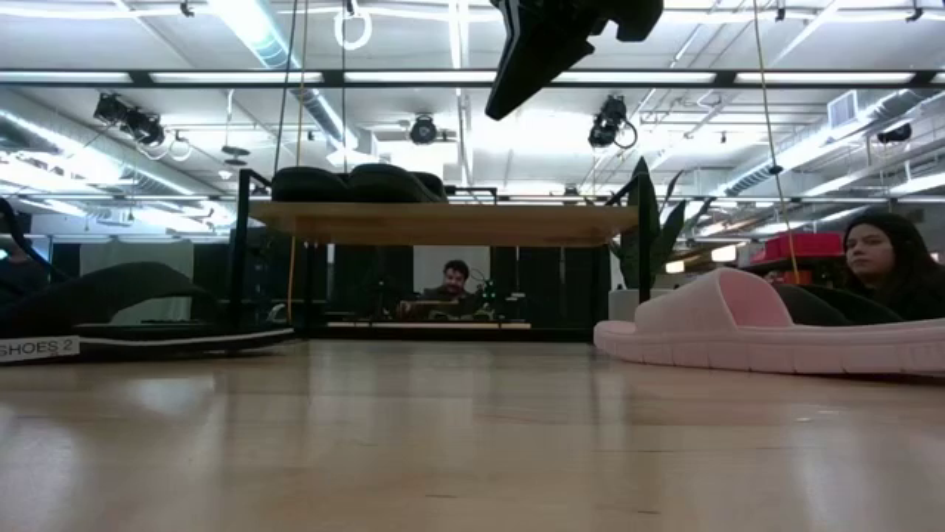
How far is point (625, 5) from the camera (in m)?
0.238
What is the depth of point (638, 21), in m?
0.242
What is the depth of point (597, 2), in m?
0.237
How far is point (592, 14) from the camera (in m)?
0.291
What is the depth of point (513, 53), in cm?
31.2
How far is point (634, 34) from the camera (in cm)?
25.0
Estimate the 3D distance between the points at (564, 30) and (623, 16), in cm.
5.8
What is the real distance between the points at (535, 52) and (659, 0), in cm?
9.2
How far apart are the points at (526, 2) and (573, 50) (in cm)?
4.6
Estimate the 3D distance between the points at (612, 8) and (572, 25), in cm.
5.8
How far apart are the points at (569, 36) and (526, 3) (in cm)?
3.3
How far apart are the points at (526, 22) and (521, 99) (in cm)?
4.9
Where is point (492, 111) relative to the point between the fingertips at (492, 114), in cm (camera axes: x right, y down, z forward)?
0.0, 0.0, -0.6
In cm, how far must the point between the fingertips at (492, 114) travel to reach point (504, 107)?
1.1
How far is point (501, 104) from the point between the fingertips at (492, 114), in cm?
1.2
